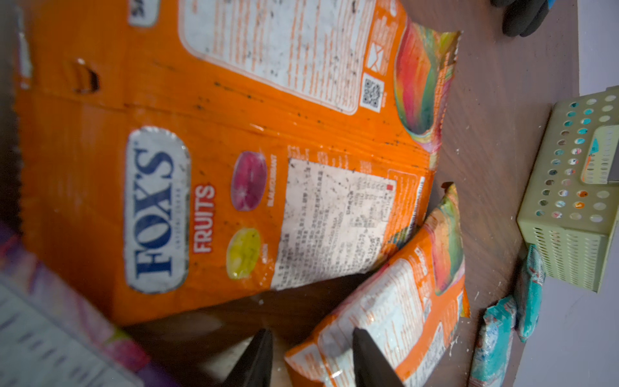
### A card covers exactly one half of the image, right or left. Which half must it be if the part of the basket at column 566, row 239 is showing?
Left.

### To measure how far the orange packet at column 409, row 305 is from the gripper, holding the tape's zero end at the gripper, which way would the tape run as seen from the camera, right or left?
Right.

